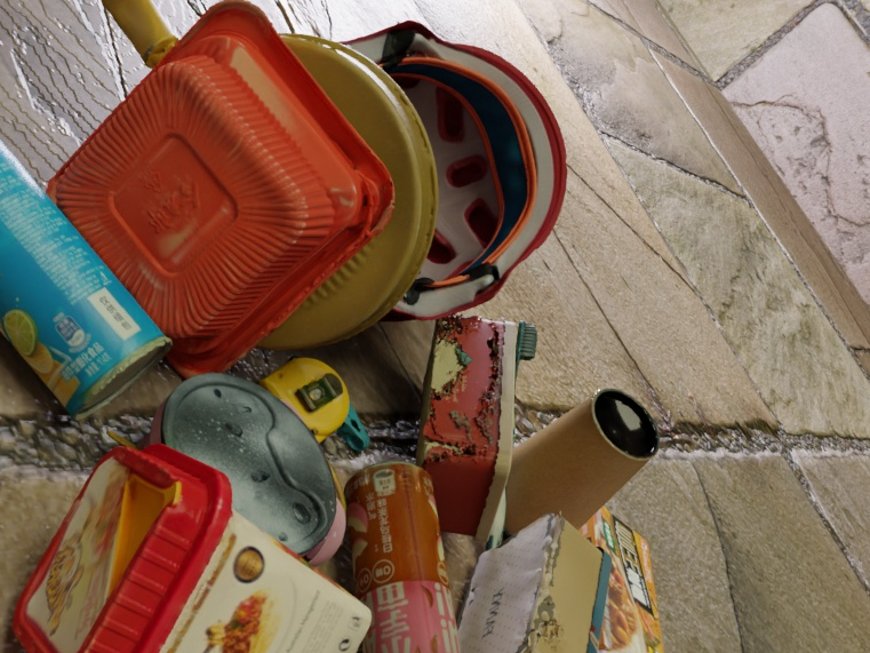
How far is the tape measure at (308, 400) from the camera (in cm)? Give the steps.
Opposite edges: (282, 365), (342, 424)
True size parallel to the image plane ~ 5.6 cm
Size in pixels = sqrt((342 - 282)**2 + (424 - 365)**2) = 84 px
Focal length ~ 1050 px
Distance = focal length * true size / size in pixels = 1050 * 5.6 / 84 = 70.0 cm
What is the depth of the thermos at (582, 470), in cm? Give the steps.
Opposite edges: (504, 528), (655, 425)
True size parallel to the image plane ~ 13.8 cm
Size in pixels = sqrt((655 - 504)**2 + (528 - 425)**2) = 183 px
Distance = focal length * true size / size in pixels = 1050 * 13.8 / 183 = 79.2 cm
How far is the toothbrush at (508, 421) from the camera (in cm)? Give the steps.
Opposite edges: (527, 322), (488, 549)
True size parallel to the image plane ~ 17.1 cm
Size in pixels = sqrt((527 - 488)**2 + (549 - 322)**2) = 230 px
Distance = focal length * true size / size in pixels = 1050 * 17.1 / 230 = 78.1 cm
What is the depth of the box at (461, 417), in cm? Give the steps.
Opposite edges: (477, 316), (457, 534)
True size parallel to the image plane ~ 15.9 cm
Size in pixels = sqrt((477 - 457)**2 + (534 - 316)**2) = 219 px
Distance = focal length * true size / size in pixels = 1050 * 15.9 / 219 = 76.2 cm
